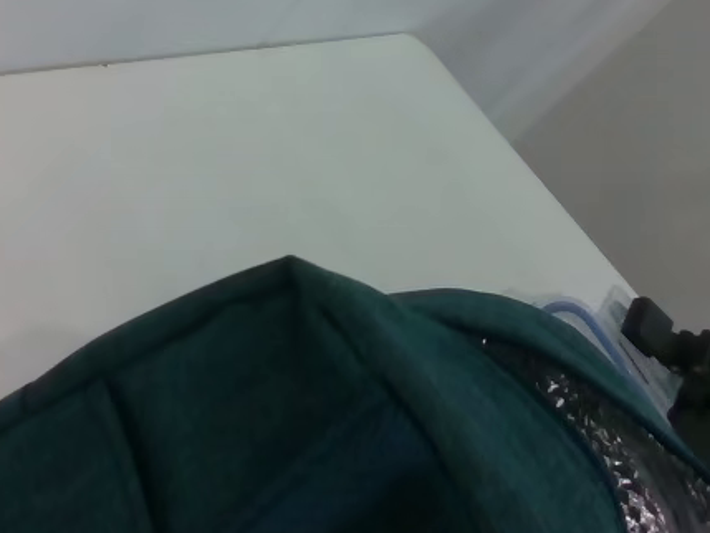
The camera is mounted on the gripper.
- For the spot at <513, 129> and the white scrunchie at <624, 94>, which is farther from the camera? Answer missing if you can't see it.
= missing
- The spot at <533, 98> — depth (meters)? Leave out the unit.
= 1.40
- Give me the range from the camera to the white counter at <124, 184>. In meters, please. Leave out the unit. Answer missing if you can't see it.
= 0.49
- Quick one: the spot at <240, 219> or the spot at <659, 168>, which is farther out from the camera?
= spot at <659, 168>
